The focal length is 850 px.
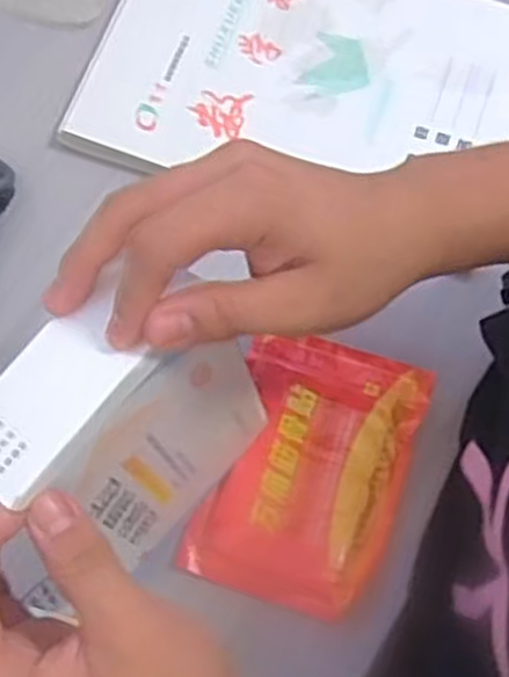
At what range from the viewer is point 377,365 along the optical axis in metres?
0.45

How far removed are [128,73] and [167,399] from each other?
0.814 ft

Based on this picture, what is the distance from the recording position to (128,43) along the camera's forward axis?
510 mm

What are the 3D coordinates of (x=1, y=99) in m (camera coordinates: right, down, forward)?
(-0.158, -0.149, 0.521)

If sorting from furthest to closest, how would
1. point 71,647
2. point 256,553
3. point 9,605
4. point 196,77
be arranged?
1. point 196,77
2. point 256,553
3. point 9,605
4. point 71,647

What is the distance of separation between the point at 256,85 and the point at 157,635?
0.34 meters

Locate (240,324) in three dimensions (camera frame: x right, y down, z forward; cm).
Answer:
(-0.5, -0.5, 30.5)

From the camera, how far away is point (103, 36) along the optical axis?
0.52m

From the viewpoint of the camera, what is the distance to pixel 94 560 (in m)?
0.29

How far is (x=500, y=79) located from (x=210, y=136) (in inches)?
6.99

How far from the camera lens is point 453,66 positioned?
0.51 metres

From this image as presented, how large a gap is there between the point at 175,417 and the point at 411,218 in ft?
0.42

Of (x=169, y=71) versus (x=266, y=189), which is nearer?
(x=266, y=189)

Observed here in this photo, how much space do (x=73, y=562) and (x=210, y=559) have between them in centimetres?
15.9

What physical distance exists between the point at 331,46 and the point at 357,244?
0.829 ft

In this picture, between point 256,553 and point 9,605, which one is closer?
point 9,605

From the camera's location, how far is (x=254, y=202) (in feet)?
0.96

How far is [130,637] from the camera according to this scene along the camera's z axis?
0.28 m

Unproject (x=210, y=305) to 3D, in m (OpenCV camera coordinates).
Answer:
(-0.016, -0.012, 0.303)

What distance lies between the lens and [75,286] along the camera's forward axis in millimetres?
318

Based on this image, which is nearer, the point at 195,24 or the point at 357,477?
the point at 357,477

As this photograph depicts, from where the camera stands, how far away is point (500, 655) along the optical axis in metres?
0.34

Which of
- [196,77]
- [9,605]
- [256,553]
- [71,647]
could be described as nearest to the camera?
[71,647]
